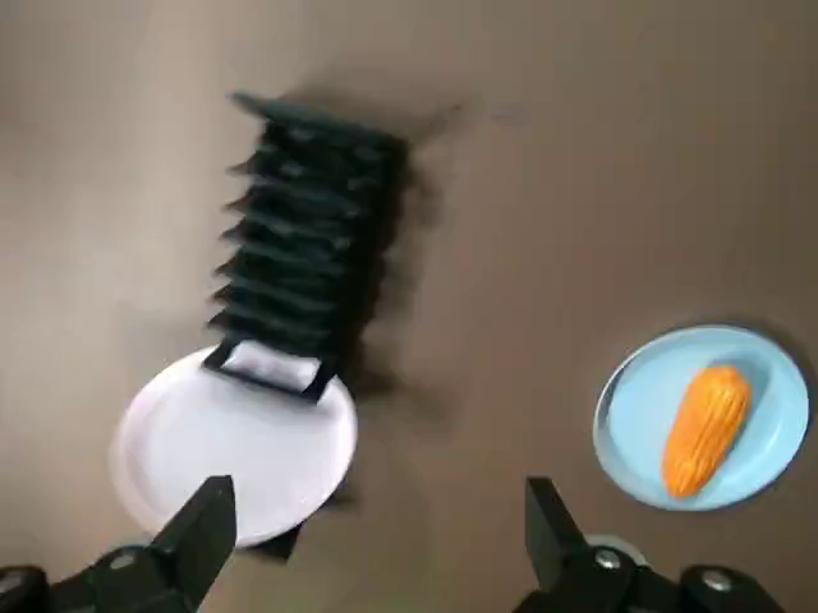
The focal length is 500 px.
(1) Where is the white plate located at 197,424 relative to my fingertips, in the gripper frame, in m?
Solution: Left by 0.176 m / down by 0.076 m / forward by 0.261 m.
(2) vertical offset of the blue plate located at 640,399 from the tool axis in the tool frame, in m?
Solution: Down by 0.066 m.
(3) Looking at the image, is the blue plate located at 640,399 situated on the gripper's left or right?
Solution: Right.
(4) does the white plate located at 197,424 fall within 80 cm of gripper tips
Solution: Yes.
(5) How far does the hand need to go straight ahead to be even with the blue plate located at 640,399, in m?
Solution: Roughly 0.303 m.
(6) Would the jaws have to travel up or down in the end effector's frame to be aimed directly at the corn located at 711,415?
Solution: Down.
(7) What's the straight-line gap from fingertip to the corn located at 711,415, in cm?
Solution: Roughly 37.8 cm.
